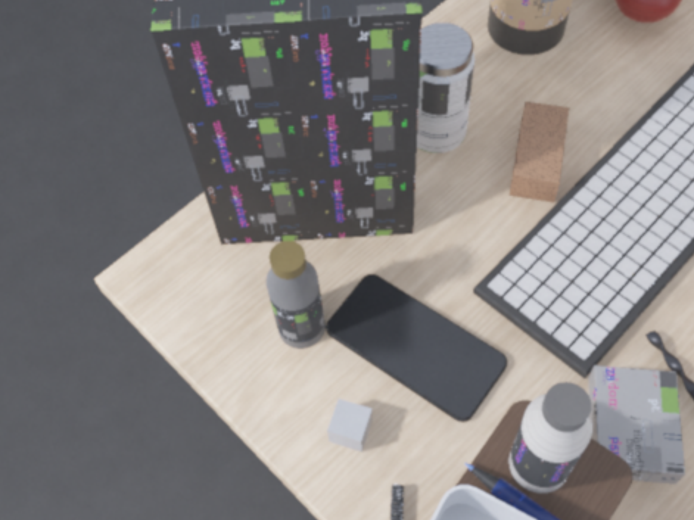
Report the depth value at the marker near (532, 508).

67.7 cm

What's the range from the camera to the box near (638, 420)?

77.8 cm

What depth would a depth sensor at the camera report for pixel (514, 473)?

69.6 cm

Tell me the distance from the viewpoint to pixel (476, 461).

71.0 cm

Compare the depth of pixel (69, 16) and pixel (413, 192). Which is farther?

pixel (69, 16)

How far into the scene is pixel (425, 305), counting from the camera?

86.3 cm

What is the direct line distance between the box near (638, 420) and the marker near (532, 508)?

15.7 cm

So how far away from us is pixel (572, 273) in this picture?

86.4 cm

